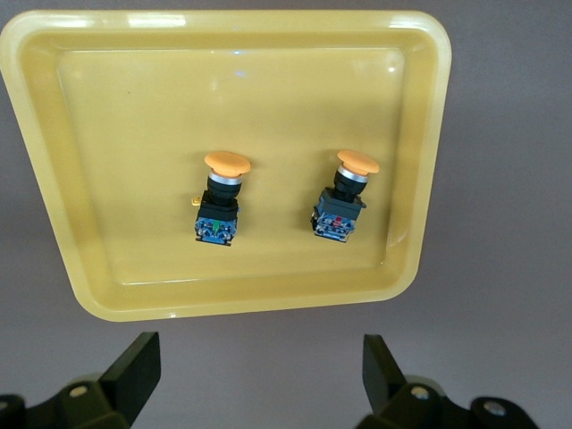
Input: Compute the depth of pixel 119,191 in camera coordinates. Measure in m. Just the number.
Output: 0.313
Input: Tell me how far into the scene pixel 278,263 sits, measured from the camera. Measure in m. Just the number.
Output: 0.362
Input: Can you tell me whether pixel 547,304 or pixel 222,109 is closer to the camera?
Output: pixel 222,109
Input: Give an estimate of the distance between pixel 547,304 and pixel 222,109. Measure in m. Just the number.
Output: 0.445
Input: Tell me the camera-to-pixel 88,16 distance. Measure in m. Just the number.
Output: 0.234
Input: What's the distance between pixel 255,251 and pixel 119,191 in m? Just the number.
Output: 0.139
